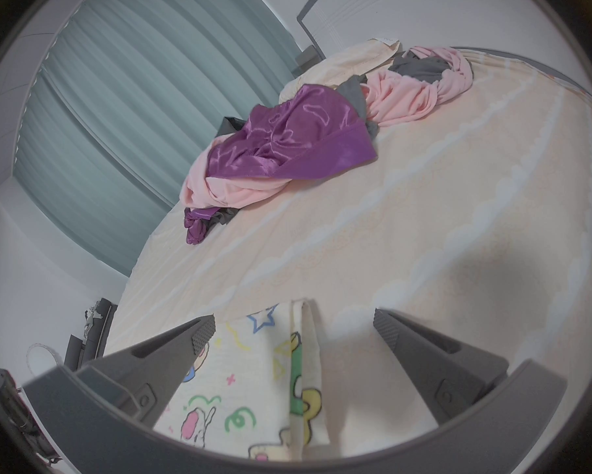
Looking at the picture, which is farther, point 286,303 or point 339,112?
point 339,112

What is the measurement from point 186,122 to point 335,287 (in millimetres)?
1577

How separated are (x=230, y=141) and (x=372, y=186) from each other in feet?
0.744

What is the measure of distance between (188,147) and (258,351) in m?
1.583

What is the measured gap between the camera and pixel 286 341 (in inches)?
3.60

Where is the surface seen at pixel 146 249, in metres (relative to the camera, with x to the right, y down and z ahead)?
(-0.973, 0.087, 0.875)

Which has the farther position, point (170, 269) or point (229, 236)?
point (170, 269)

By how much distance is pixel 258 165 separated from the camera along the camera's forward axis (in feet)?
0.618

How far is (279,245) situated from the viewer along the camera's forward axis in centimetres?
17.4

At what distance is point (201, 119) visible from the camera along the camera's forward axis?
104.5 centimetres

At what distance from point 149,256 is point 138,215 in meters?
1.163

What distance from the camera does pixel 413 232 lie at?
10.3 cm

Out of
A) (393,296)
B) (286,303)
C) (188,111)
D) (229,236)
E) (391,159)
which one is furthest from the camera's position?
(188,111)

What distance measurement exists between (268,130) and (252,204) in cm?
12.6

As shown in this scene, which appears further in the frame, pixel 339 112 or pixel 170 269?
pixel 170 269

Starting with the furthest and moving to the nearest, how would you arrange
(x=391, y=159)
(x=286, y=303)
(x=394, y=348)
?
(x=391, y=159) > (x=286, y=303) > (x=394, y=348)

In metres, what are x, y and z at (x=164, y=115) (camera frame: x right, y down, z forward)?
(-1.026, -0.955, 0.916)

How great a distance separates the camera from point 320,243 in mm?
145

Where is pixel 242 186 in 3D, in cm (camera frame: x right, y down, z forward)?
(-7.1, -6.8, 21.7)

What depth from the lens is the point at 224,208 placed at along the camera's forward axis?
0.277 meters

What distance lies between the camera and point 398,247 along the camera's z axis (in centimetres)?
10.4

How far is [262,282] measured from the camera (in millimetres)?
157

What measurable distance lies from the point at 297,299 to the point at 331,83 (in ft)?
2.040
